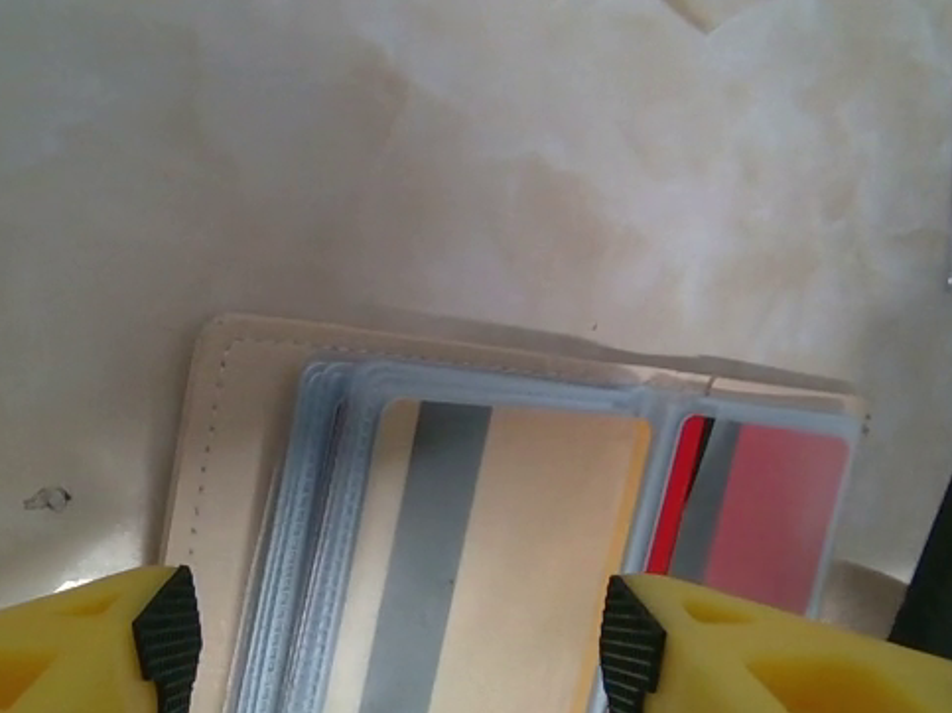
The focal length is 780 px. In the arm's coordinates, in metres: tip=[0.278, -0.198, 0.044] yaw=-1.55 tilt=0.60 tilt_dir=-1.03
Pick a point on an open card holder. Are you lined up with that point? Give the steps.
Open card holder: at (221, 438)
Spot straight below the gripper: (319, 535)
Offset right in the image ≈ -0.012 m
Offset up in the image ≈ 0.015 m
Image right, in the arm's axes = (cos(yaw), sin(yaw)) = (cos(-1.55), sin(-1.55)) = (0.021, -1.000)
Image up, in the arm's axes = (-sin(yaw), cos(yaw)) = (1.000, 0.021)
Move = offset right · image right + offset up · image up = -0.012 · (0.021, -1.000) + 0.015 · (1.000, 0.021) = (0.015, 0.012) m
Goal = tip + move = (0.278, -0.198) + (0.015, 0.012) = (0.293, -0.186) m
Length of the move = √(0.015² + 0.012²) = 0.019 m
Lined up (within 0.02 m)? 0.019 < 0.02, so yes
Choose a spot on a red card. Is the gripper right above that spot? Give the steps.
Red card: at (773, 507)
Spot straight below the gripper: (319, 535)
Offset right in the image ≈ 0.104 m
Offset up in the image ≈ -0.015 m, after correcting for the viewing angle (in raw pixels, the point is above the landing spot)
Image right, in the arm's axes = (cos(yaw), sin(yaw)) = (cos(-1.55), sin(-1.55)) = (0.021, -1.000)
Image up, in the arm's axes = (-sin(yaw), cos(yaw)) = (1.000, 0.021)
Move = offset right · image right + offset up · image up = 0.104 · (0.021, -1.000) + (-0.015) · (1.000, 0.021) = (-0.013, -0.104) m
Goal = tip + move = (0.278, -0.198) + (-0.013, -0.104) = (0.265, -0.302) m
Length of the move = √((-0.013)² + (-0.104)²) = 0.105 m
Lined up (within 0.02 m)? 0.105 ≥ 0.02, so no
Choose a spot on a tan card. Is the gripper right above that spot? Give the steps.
Tan card: at (537, 576)
Spot straight below the gripper: (319, 535)
Offset right in the image ≈ 0.041 m
Offset up in the image ≈ -0.016 m
Image right, in the arm's axes = (cos(yaw), sin(yaw)) = (cos(-1.55), sin(-1.55)) = (0.021, -1.000)
Image up, in the arm's axes = (-sin(yaw), cos(yaw)) = (1.000, 0.021)
Move = offset right · image right + offset up · image up = 0.041 · (0.021, -1.000) + (-0.016) · (1.000, 0.021) = (-0.015, -0.041) m
Goal = tip + move = (0.278, -0.198) + (-0.015, -0.041) = (0.263, -0.239) m
Length of the move = √((-0.015)² + (-0.041)²) = 0.044 m
Lined up (within 0.02 m)? 0.044 ≥ 0.02, so no
